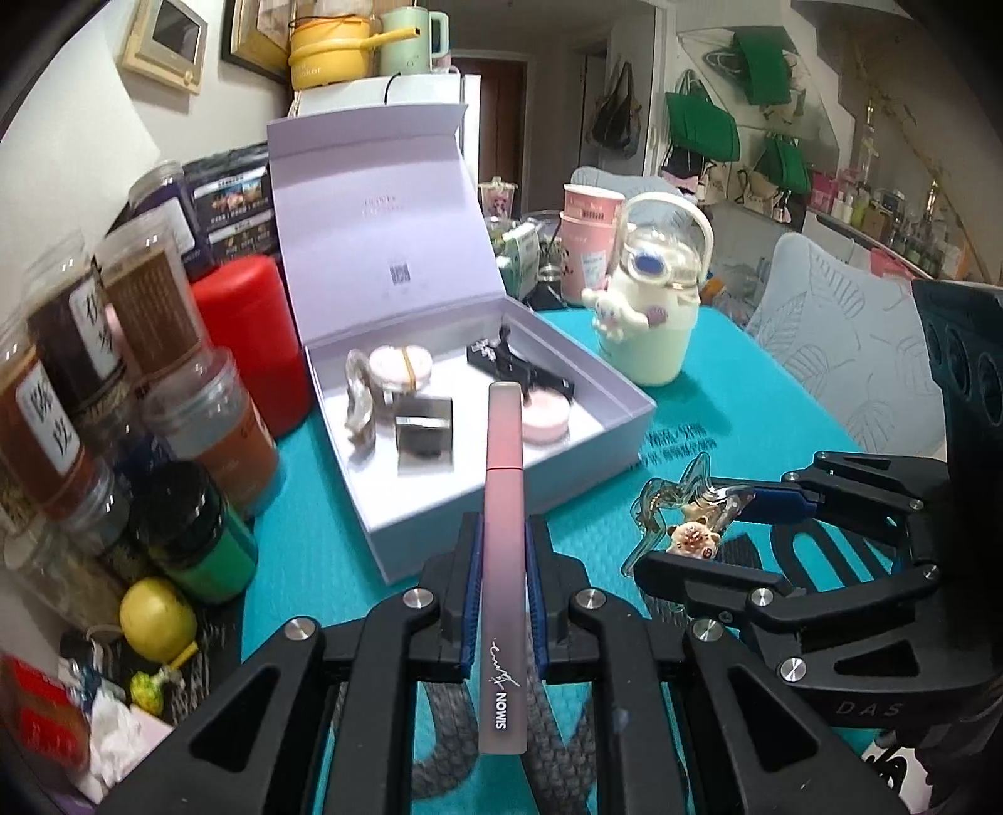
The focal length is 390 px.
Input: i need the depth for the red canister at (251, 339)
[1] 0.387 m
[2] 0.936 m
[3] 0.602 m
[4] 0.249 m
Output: 4
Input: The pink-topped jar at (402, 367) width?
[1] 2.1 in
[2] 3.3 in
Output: 1
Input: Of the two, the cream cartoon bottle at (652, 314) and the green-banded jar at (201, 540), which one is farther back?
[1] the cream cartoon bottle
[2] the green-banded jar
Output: 1
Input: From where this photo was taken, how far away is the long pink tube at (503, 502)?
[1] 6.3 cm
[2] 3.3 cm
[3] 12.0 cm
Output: 3
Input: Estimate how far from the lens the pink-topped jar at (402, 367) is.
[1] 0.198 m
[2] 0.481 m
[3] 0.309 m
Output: 3
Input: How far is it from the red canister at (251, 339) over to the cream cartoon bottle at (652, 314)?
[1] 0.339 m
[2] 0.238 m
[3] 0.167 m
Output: 1
